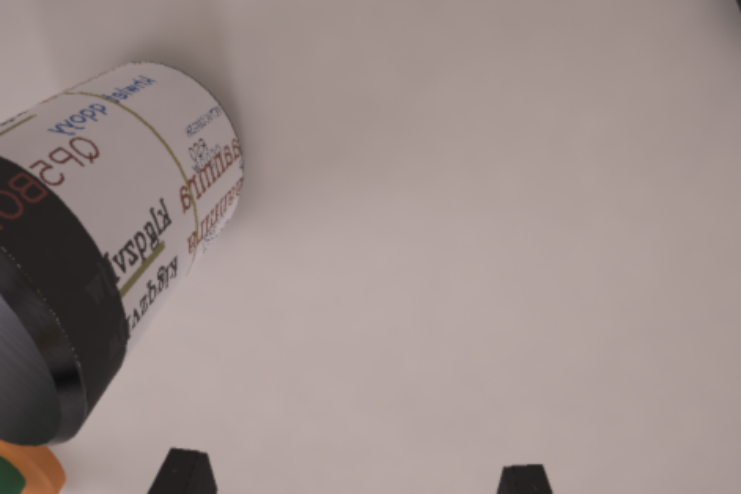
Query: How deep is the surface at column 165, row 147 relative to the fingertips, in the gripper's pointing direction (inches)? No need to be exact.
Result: 2 in
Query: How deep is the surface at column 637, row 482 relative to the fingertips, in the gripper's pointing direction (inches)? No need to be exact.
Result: 4 in
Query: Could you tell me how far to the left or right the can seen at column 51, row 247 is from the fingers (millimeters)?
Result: Left: 58 mm
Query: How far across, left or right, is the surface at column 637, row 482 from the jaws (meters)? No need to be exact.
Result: Right: 0.14 m
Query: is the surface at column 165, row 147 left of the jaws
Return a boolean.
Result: True
